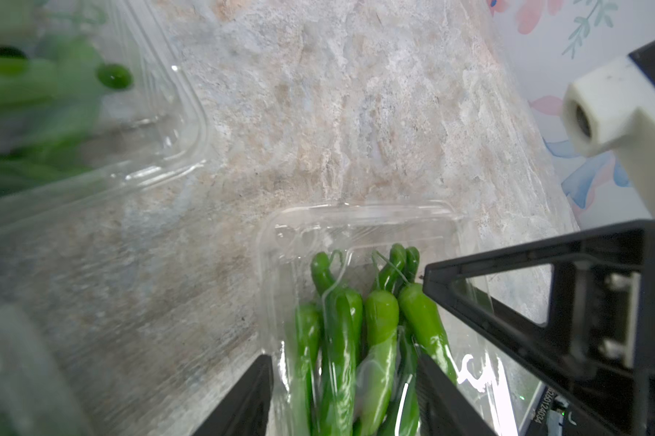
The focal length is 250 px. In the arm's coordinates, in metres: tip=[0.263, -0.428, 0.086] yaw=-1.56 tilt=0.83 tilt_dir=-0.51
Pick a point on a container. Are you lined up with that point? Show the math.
Container: pixel (102, 123)
Spot straight below the gripper: (308, 342)
Offset right in the picture ≈ -0.103 m
Offset up in the picture ≈ 0.100 m
Picture right, in the arm's axes = (cos(yaw), sin(yaw)) = (cos(-1.56), sin(-1.56)) = (0.011, -1.000)
Picture up, in the arm's axes = (-sin(yaw), cos(yaw)) = (1.000, 0.011)
Move = offset right × picture right + offset up × picture up = -0.103 × (0.011, -1.000) + 0.100 × (1.000, 0.011) = (0.099, 0.104) m
New position = tip + move = (0.263, -0.428) + (0.099, 0.104) = (0.362, -0.324) m
Length of the move = √(0.099² + 0.104²) = 0.144 m
Lined up (within 0.02 m)? 0.144 ≥ 0.02, so no
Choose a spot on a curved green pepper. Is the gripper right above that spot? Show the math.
Curved green pepper: pixel (381, 303)
Spot straight below the gripper: (308, 342)
Offset right in the picture ≈ 0.039 m
Offset up in the picture ≈ 0.018 m
Picture right, in the arm's axes = (cos(yaw), sin(yaw)) = (cos(-1.56), sin(-1.56)) = (0.011, -1.000)
Picture up, in the arm's axes = (-sin(yaw), cos(yaw)) = (1.000, 0.011)
Move = offset right × picture right + offset up × picture up = 0.039 × (0.011, -1.000) + 0.018 × (1.000, 0.011) = (0.018, -0.039) m
New position = tip + move = (0.263, -0.428) + (0.018, -0.039) = (0.281, -0.467) m
Length of the move = √(0.018² + (-0.039)²) = 0.043 m
Lined up (within 0.02 m)? 0.043 ≥ 0.02, so no
